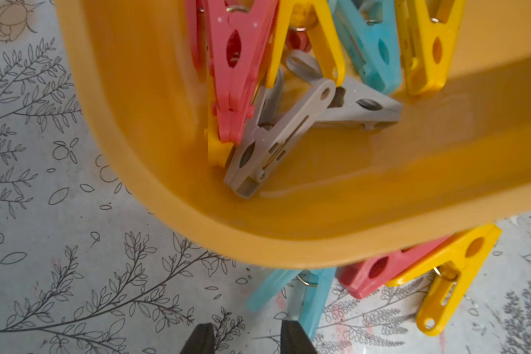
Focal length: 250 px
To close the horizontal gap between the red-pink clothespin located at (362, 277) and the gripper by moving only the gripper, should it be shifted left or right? Right
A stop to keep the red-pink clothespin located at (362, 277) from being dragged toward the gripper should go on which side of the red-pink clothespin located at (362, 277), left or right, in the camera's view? Left
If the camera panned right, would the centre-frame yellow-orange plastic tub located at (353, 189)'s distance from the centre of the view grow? No
